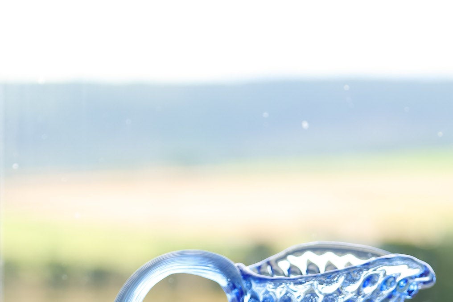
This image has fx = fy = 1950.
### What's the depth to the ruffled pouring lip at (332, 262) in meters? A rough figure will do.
Close to 1.02 metres.

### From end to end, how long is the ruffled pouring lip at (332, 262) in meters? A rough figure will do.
Approximately 0.10 metres.

